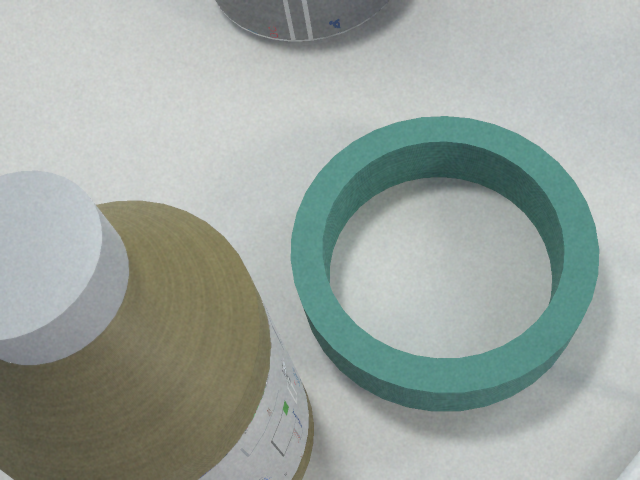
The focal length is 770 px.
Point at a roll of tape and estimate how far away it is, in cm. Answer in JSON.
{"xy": [470, 162], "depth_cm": 26.8}
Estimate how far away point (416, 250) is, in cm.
27.0
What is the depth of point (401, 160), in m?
0.268
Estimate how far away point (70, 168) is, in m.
0.301
